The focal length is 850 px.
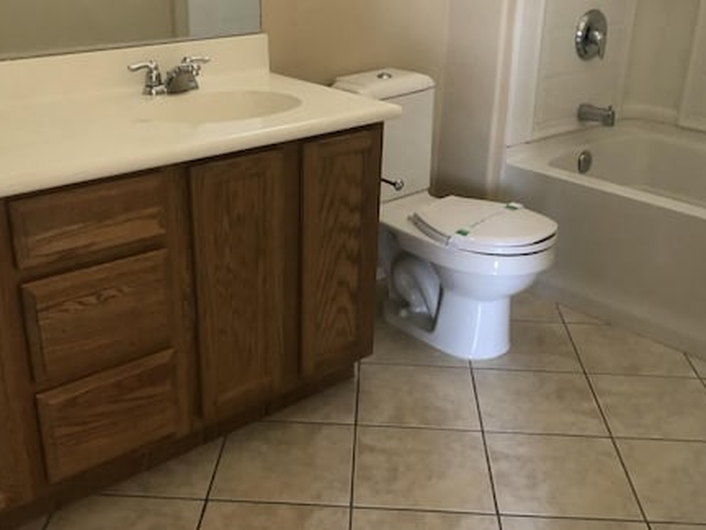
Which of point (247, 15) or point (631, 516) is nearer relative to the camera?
point (631, 516)

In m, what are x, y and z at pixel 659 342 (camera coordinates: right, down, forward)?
(1.00, 0.25, 2.77)

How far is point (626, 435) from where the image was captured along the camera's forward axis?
90.4 inches

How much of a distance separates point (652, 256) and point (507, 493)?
1085 millimetres

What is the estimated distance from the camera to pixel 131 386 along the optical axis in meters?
1.89

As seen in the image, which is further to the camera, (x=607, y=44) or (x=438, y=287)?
(x=607, y=44)

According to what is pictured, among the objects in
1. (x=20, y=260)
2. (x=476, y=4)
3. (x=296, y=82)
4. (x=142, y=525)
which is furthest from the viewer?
(x=476, y=4)

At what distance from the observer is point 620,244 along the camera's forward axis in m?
2.83

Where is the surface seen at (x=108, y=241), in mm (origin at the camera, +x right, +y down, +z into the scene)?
(-500, -48, 1745)

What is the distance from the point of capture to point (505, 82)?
2987 mm

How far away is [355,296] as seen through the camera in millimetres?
2327

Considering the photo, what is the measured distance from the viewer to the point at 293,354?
2242 mm

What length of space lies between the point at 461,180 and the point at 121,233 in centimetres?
168

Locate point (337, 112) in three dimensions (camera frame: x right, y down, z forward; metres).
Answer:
(-0.04, -0.37, 2.08)

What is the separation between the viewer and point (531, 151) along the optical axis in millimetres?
3134

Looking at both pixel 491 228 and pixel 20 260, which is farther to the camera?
pixel 491 228

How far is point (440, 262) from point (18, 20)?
1.30 metres

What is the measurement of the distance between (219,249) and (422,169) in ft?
3.59

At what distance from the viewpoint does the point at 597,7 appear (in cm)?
317

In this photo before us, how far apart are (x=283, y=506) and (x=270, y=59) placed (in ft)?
4.29

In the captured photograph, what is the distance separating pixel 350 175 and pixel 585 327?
1.15m

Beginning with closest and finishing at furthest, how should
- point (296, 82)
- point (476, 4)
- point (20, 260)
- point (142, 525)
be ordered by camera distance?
1. point (20, 260)
2. point (142, 525)
3. point (296, 82)
4. point (476, 4)

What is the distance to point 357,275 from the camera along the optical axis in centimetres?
230
